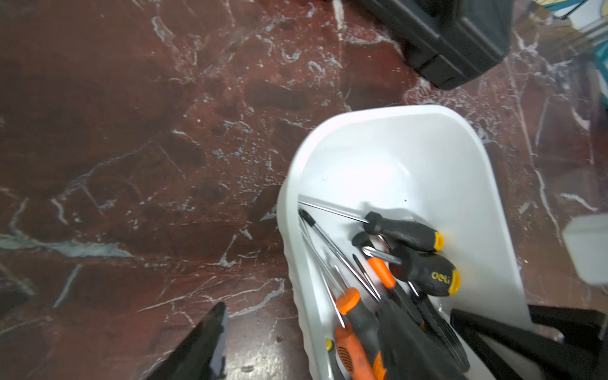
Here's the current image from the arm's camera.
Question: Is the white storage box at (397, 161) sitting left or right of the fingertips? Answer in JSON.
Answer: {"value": "right"}

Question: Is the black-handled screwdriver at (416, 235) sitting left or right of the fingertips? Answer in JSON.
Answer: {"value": "right"}

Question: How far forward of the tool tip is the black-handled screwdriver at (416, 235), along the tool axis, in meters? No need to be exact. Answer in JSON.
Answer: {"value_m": 0.08}

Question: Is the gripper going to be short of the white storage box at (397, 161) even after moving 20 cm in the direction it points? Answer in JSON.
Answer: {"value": false}

